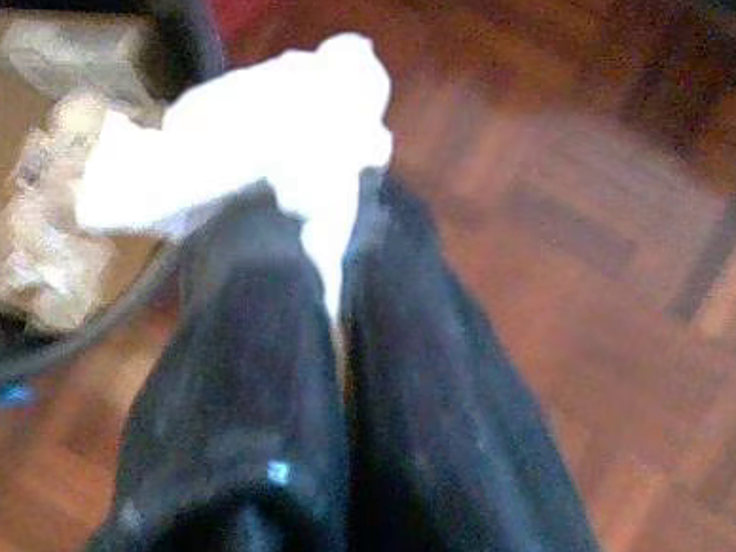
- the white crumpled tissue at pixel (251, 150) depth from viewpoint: 8.4 cm
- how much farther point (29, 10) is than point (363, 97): 43.4 cm
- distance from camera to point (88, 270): 50.4 cm
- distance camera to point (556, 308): 71.0 cm
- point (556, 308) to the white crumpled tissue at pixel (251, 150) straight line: 65.4 cm
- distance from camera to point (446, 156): 71.7 cm
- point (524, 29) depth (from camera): 73.1 cm
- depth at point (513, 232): 71.3 cm
